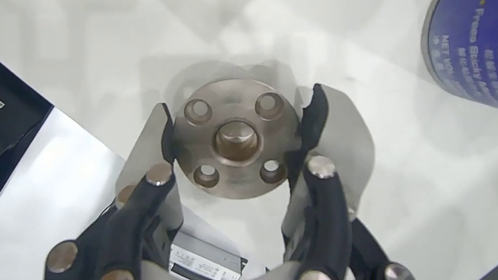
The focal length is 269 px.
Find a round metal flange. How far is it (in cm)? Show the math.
Location: (236, 141)
Edge pixels: (236, 78), (236, 198)
Size in pixels = 198 - 78 = 120 px
Actual size ≈ 5.2 cm
Distance = focal length × actual size / size in pixels = 269 × 5.2 / 120 = 11.7 cm
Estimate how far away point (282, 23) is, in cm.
12.3
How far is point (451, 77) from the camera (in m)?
0.109
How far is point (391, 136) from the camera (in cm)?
13.2
